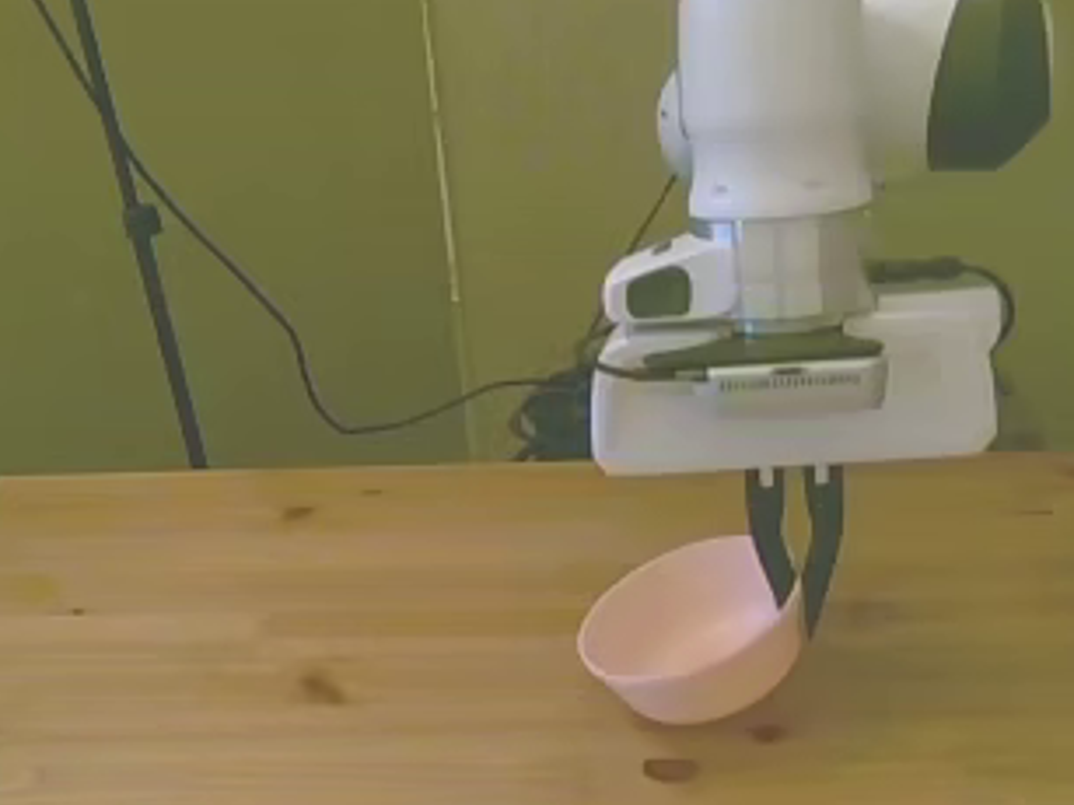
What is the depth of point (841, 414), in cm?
67.4
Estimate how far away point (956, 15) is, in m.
0.65
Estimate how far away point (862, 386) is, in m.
0.67
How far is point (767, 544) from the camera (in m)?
0.71
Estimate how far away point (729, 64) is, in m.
0.60
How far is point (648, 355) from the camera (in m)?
0.67
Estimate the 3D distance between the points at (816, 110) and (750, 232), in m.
0.06
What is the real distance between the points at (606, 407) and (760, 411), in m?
0.07
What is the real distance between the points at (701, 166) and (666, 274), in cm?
5.1
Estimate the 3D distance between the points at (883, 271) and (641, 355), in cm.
12.1
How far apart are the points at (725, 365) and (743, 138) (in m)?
0.11
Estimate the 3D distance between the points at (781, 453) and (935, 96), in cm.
18.3
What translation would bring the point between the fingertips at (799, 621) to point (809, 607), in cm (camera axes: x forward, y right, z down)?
-1.6, 0.3, -0.8
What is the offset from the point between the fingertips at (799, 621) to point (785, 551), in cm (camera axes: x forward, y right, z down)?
-2.6, -1.1, -3.7
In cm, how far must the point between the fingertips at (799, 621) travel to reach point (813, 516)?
6.4
